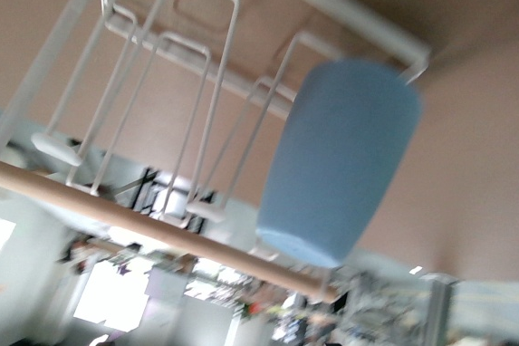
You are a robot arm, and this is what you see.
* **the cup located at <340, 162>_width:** 2.7 inches
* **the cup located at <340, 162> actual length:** 4.5 inches
